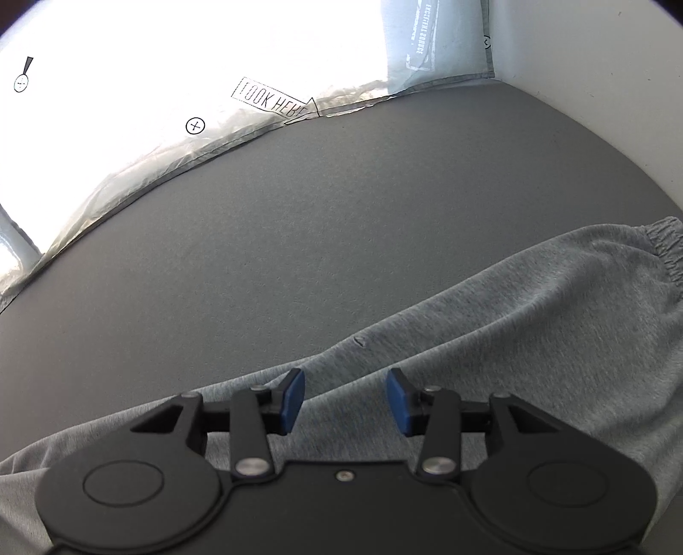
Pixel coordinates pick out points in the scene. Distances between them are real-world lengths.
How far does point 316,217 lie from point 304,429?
18.9cm

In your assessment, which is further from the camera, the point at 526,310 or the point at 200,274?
the point at 200,274

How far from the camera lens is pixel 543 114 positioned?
34.1 cm

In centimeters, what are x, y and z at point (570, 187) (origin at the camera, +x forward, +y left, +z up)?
(25.2, -22.5, 11.2)

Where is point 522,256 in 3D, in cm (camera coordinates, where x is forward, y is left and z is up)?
(21.4, -13.1, 3.1)

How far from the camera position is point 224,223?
1.001ft

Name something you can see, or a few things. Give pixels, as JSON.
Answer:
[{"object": "gathered elastic band", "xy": [666, 251]}]

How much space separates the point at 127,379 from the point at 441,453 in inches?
10.37

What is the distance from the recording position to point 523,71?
14.38 inches

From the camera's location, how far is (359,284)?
0.757ft

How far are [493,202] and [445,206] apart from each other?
0.046 m

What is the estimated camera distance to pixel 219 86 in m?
0.364

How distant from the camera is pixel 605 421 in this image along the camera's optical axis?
13.4 cm

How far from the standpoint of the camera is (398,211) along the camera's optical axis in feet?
0.881

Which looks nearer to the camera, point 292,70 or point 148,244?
point 148,244

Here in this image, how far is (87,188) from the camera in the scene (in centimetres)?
35.1

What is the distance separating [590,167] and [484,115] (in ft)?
0.532

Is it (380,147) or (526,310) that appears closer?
(526,310)
